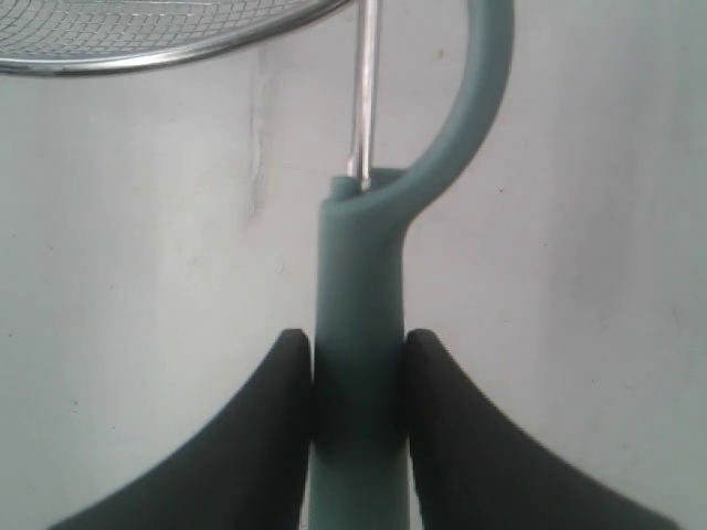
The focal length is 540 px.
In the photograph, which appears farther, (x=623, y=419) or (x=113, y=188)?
(x=113, y=188)

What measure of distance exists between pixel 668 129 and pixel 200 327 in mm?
213

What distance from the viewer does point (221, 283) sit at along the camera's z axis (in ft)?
0.818

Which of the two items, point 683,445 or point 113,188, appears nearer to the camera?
point 683,445

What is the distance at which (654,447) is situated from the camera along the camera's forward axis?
21.9 centimetres

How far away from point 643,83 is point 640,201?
0.046 meters

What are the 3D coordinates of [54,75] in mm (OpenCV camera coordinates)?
(-103, -57, 191)

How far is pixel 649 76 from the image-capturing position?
0.702 ft

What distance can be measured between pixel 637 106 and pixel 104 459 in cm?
28.3

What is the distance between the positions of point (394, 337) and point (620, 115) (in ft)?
0.524

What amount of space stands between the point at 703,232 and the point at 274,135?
178 millimetres

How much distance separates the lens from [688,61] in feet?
0.692

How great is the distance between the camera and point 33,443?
0.269 metres

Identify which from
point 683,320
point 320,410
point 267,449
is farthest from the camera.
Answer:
point 683,320

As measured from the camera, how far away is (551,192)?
222 millimetres

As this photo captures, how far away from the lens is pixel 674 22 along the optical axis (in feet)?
0.693

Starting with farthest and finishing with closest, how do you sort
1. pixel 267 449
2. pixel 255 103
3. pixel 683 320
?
pixel 255 103
pixel 683 320
pixel 267 449

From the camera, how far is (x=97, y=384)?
0.262 meters

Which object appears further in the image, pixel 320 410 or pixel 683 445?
pixel 683 445

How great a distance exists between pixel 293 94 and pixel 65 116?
0.365 ft

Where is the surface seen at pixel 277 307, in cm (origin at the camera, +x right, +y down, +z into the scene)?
(-3.3, 3.0, 24.5)

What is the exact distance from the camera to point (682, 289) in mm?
215

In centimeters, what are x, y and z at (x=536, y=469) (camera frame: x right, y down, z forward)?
(2.3, 2.8, 6.8)
